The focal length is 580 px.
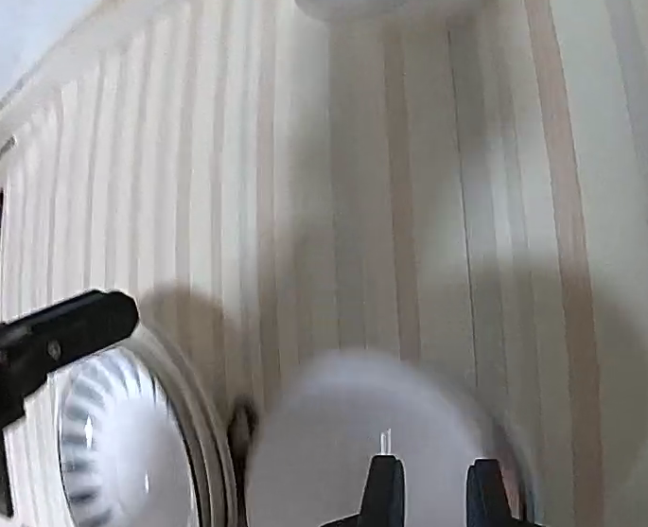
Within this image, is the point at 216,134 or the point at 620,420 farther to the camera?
the point at 216,134

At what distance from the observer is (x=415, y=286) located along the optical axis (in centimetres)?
29.8

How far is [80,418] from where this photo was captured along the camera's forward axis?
0.410 m

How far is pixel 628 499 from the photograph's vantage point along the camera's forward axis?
0.219 m

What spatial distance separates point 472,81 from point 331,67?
97 mm

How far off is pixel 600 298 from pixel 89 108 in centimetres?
49.6

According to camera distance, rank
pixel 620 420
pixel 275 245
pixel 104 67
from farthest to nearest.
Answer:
pixel 104 67 > pixel 275 245 > pixel 620 420

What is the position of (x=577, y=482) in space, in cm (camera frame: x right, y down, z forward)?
(11.3, 9.9, 23.4)

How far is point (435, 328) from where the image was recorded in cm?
28.9

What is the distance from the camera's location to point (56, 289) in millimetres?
540

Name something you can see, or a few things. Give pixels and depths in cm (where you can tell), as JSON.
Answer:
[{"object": "white bowl", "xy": [342, 469]}, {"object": "blue-marked plate", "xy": [125, 479], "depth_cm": 39.1}]

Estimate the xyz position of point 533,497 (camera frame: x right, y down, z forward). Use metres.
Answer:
(0.095, 0.109, 0.246)

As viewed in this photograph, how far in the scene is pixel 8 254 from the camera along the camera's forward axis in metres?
0.636

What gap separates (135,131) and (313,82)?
0.193m

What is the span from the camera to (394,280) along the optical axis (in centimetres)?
30.6

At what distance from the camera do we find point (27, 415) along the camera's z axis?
1.870ft

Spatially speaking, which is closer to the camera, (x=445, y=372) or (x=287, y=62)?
(x=445, y=372)

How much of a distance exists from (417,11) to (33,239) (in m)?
0.485
